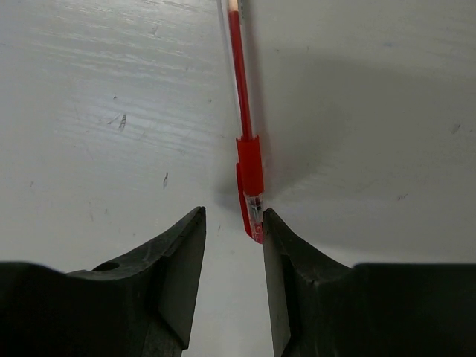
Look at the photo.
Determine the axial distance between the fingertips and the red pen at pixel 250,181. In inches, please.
0.3 in

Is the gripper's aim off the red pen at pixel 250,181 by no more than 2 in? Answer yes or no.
yes

